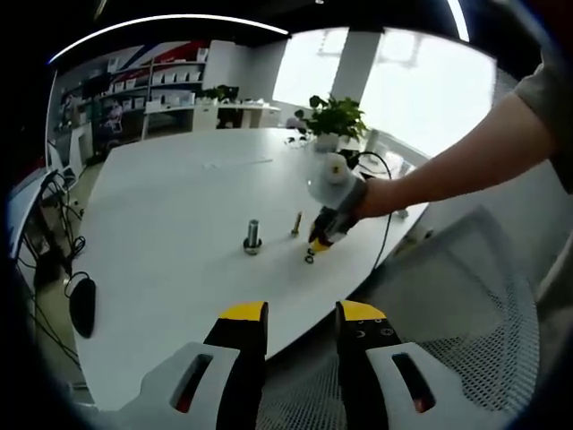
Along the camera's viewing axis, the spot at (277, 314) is 10.5 inches out.
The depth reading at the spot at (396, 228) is 22.0 inches.
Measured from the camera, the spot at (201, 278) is 11.1 inches away.
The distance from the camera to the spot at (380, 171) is 40.9 inches.
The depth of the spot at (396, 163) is 57.6 inches.
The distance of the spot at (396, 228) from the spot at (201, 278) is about 21.9 inches.
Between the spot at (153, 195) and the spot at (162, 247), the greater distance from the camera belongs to the spot at (153, 195).
